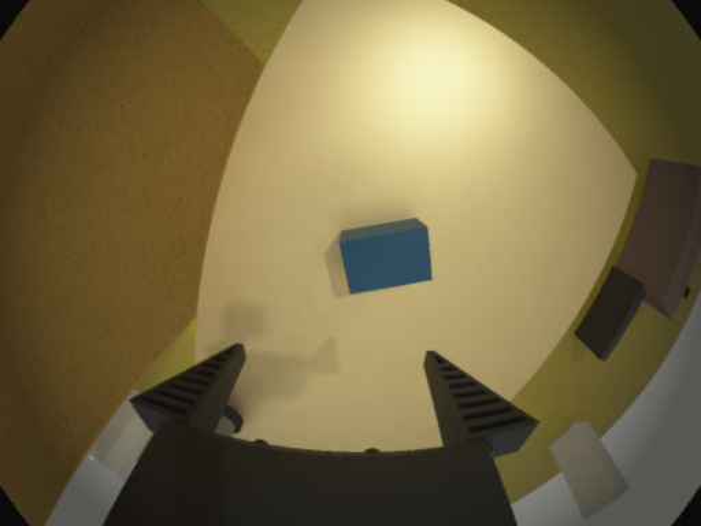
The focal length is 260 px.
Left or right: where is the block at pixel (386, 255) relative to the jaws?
Hmm, right.
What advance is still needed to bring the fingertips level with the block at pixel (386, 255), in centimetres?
11.6 centimetres along the approach axis.
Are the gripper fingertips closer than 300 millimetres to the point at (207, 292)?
Yes
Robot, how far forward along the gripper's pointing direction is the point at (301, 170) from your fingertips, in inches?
6.3 inches more.
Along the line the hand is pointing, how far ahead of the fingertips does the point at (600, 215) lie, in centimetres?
I'd say 16.3 centimetres.
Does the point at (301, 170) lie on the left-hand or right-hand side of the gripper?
Should be left.
